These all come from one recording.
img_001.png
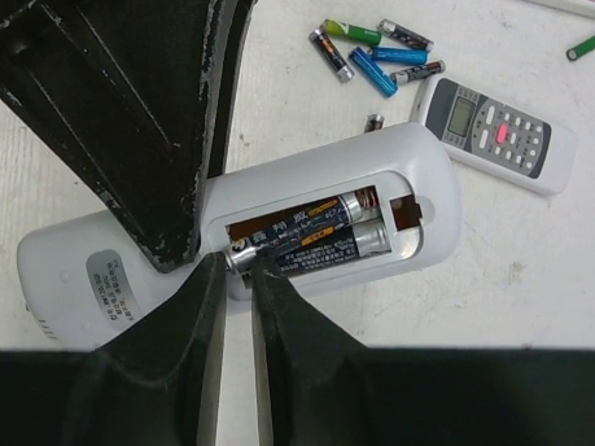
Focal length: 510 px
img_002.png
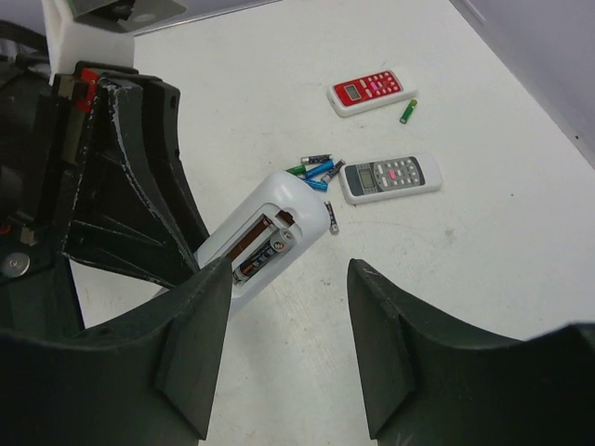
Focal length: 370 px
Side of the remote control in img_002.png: right.
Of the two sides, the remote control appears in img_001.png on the right.
